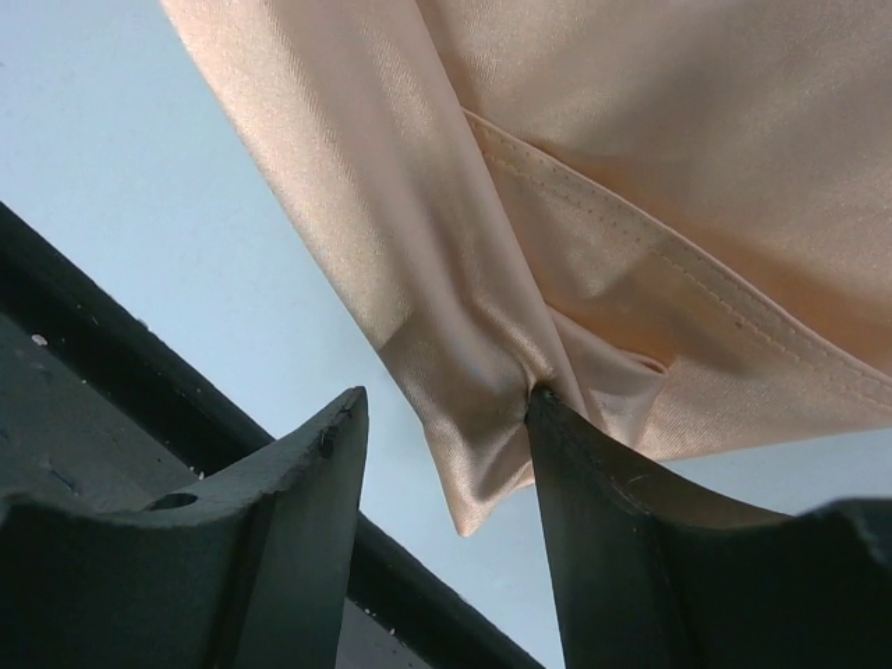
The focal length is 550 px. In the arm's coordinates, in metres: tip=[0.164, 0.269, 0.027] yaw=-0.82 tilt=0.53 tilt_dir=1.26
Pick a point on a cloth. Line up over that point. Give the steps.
Cloth: at (618, 202)
Going straight down, the gripper lands at: (442, 396)
Error right in the picture ~ 0.039 m
Error up in the picture ~ 0.051 m
Picture right, in the arm's axes = (cos(yaw), sin(yaw)) = (cos(-0.82), sin(-0.82)) = (0.682, -0.731)
Picture up, in the arm's axes = (-sin(yaw), cos(yaw)) = (0.731, 0.682)
Move = error right * picture right + error up * picture up = 0.039 * (0.682, -0.731) + 0.051 * (0.731, 0.682) = (0.064, 0.006) m
New position = tip + move = (0.164, 0.269) + (0.064, 0.006) = (0.228, 0.275) m
Distance to move = sqrt(0.064**2 + 0.006**2) = 0.064 m
Lined up to begin with (within 0.02 m)? 0.064 >= 0.02, so no
